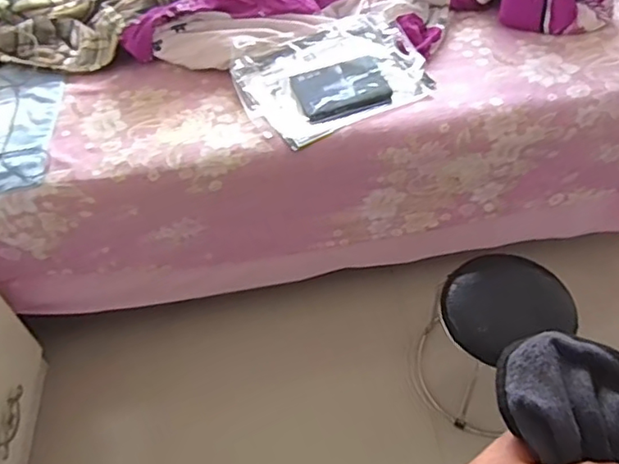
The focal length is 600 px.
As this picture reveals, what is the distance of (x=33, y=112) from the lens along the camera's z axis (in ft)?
4.651

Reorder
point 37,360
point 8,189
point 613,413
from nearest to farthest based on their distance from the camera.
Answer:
point 613,413 → point 8,189 → point 37,360

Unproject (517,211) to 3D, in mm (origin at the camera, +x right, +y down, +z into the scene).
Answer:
(526, -55, 1463)

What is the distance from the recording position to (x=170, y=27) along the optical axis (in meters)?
1.440

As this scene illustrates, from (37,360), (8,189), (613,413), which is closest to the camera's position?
(613,413)

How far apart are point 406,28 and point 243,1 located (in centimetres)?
40.9

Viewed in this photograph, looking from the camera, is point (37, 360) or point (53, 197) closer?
point (53, 197)

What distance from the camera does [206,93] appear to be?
4.699 feet

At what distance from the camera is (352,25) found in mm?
1478

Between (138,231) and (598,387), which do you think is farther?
(138,231)

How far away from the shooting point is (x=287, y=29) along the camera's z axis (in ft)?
4.804

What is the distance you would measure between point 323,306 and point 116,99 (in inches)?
29.63

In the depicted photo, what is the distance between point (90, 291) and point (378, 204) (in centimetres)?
71.7

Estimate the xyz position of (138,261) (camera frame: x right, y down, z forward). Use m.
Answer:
(-0.395, 0.064, 1.441)

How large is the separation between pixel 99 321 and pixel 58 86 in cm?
58.4

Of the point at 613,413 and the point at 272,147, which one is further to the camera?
the point at 272,147

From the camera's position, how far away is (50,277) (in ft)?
4.673

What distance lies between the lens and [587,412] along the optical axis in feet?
1.202

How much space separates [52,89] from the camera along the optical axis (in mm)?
1471

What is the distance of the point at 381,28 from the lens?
1457 millimetres

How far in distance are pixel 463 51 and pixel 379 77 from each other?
256mm

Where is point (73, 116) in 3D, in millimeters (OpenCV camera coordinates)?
(-540, -272, 1408)

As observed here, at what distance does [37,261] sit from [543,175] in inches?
46.55
